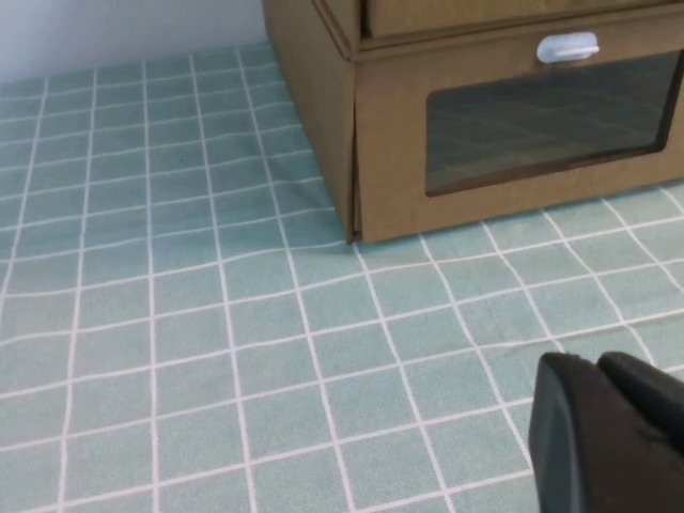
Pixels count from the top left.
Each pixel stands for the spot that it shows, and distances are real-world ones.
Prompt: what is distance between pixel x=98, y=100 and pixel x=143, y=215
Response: ~183 millimeters

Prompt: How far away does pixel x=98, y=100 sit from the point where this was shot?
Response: ~607 millimeters

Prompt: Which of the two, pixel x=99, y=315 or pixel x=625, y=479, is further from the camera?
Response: pixel x=99, y=315

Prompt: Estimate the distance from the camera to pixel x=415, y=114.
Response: ~389 millimeters

